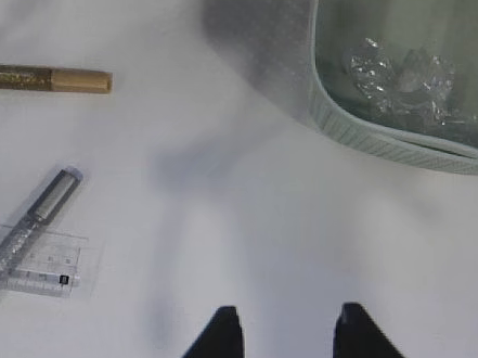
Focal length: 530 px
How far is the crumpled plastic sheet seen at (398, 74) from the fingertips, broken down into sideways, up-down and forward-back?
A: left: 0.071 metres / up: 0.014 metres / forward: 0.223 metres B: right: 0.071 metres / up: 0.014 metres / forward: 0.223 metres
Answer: B
